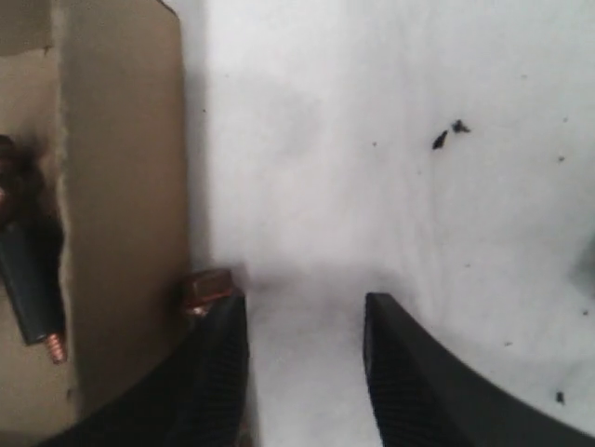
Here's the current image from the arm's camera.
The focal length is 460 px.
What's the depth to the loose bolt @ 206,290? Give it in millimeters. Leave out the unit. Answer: 130
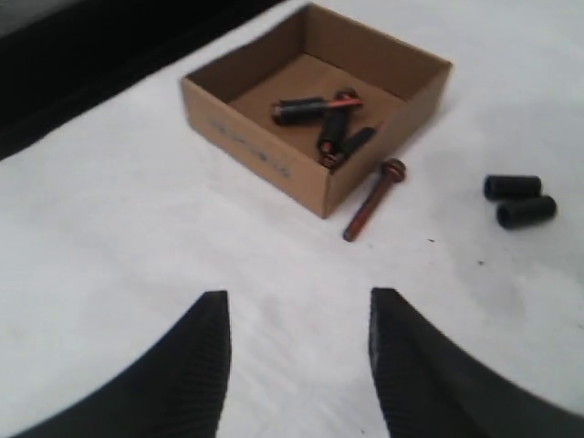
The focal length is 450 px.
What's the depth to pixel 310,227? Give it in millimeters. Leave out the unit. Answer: 315
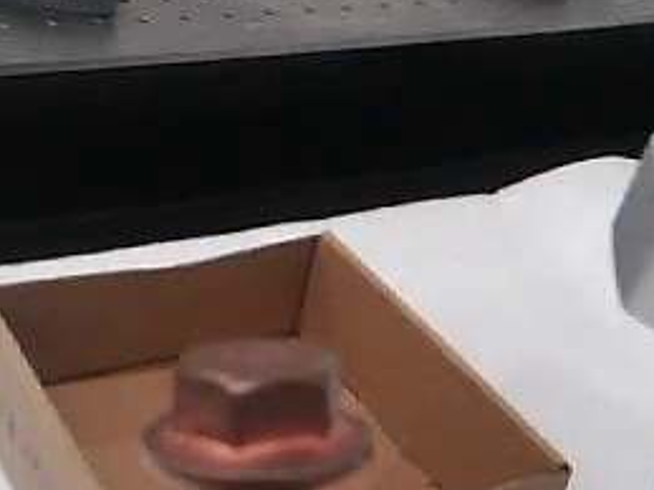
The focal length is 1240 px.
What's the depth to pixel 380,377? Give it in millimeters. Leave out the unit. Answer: 473
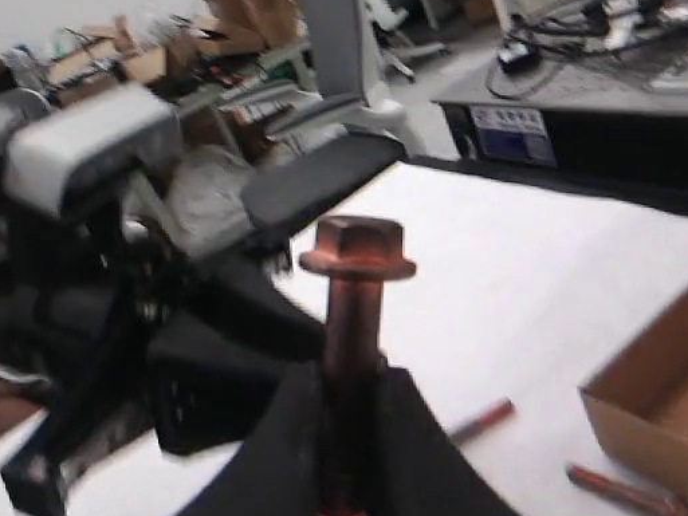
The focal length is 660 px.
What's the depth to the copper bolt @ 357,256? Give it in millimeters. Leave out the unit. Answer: 103
